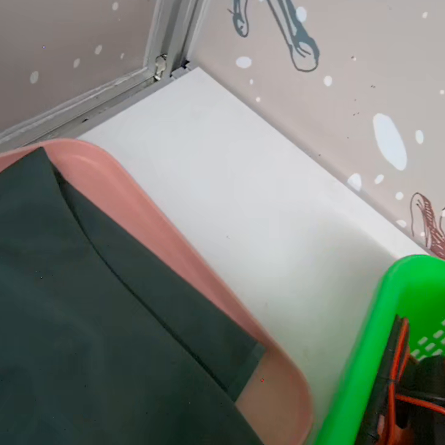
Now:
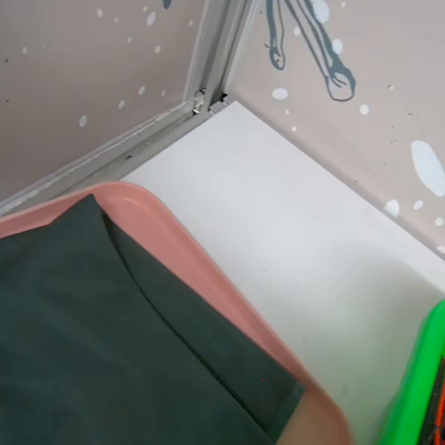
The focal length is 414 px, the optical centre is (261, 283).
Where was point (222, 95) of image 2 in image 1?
[184, 62]
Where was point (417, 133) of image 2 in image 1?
[379, 106]
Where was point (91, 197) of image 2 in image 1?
[41, 152]
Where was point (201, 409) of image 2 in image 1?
[159, 368]
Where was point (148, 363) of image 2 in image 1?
[102, 322]
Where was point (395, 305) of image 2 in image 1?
[355, 274]
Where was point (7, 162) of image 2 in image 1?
out of view
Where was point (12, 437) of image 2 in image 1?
out of view
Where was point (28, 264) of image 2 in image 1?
out of view
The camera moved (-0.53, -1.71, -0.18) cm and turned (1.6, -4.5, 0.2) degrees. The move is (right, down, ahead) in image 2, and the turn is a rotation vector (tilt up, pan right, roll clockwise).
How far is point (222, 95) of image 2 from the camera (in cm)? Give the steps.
Match in image 1: (184, 62)
Lens distortion: small, but non-square pixels can throw off triangulation
Estimated depth ≈ 51.4 cm
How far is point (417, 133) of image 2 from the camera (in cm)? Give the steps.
Match in image 1: (379, 106)
Lens distortion: small, but non-square pixels can throw off triangulation
Estimated depth ≈ 45.1 cm
